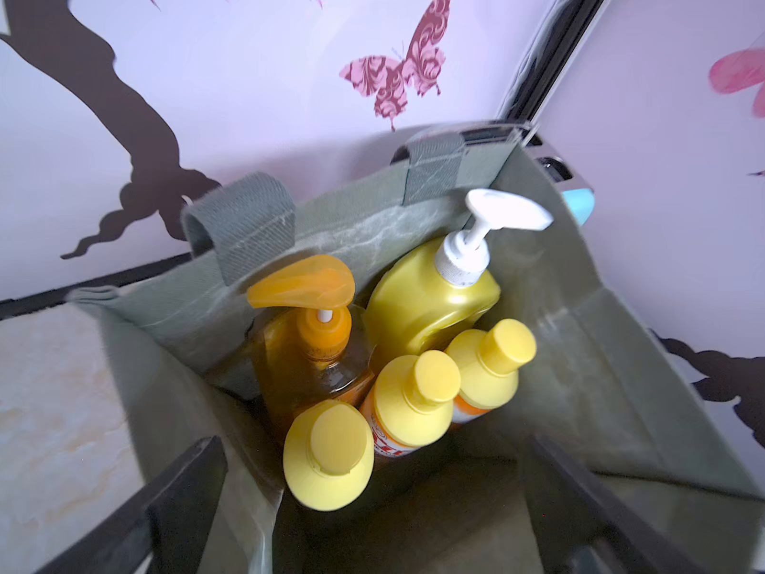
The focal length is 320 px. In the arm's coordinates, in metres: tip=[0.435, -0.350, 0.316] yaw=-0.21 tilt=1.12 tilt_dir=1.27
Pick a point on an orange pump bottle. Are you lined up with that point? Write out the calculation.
Orange pump bottle: at (304, 358)
Going straight down, the gripper lands at: (338, 489)
Offset right in the image ≈ -0.026 m
Offset up in the image ≈ 0.072 m
Image right, in the arm's axes = (cos(yaw), sin(yaw)) = (cos(-0.21), sin(-0.21)) = (0.978, -0.208)
Image up, in the arm's axes = (-sin(yaw), cos(yaw)) = (0.208, 0.978)
Move = offset right × image right + offset up × image up = -0.026 × (0.978, -0.208) + 0.072 × (0.208, 0.978) = (-0.010, 0.076) m
Target = tip + move = (0.435, -0.350) + (-0.010, 0.076) = (0.425, -0.274) m
Distance to move = √((-0.010)² + 0.076²) = 0.077 m
Lined up (within 0.02 m)? 0.077 ≥ 0.02, so no
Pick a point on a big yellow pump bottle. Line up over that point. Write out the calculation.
Big yellow pump bottle: at (429, 298)
Going straight down, the gripper lands at: (338, 489)
Offset right in the image ≈ 0.063 m
Offset up in the image ≈ 0.117 m
Image right, in the arm's axes = (cos(yaw), sin(yaw)) = (cos(-0.21), sin(-0.21)) = (0.978, -0.208)
Image up, in the arm's axes = (-sin(yaw), cos(yaw)) = (0.208, 0.978)
Move = offset right × image right + offset up × image up = 0.063 × (0.978, -0.208) + 0.117 × (0.208, 0.978) = (0.086, 0.101) m
Target = tip + move = (0.435, -0.350) + (0.086, 0.101) = (0.521, -0.249) m
Distance to move = √(0.086² + 0.101²) = 0.133 m
Lined up to begin with (within 0.02 m)? 0.133 ≥ 0.02, so no
